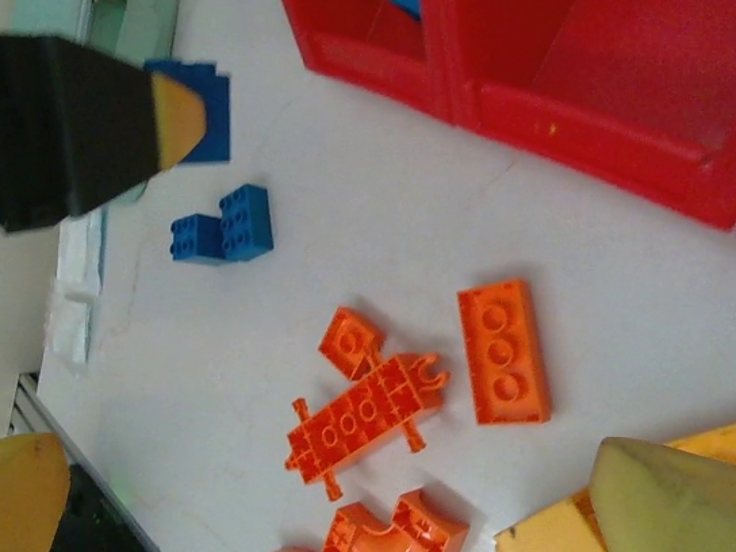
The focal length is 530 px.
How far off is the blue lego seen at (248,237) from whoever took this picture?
36.8 centimeters
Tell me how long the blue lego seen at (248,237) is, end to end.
5.3 centimeters
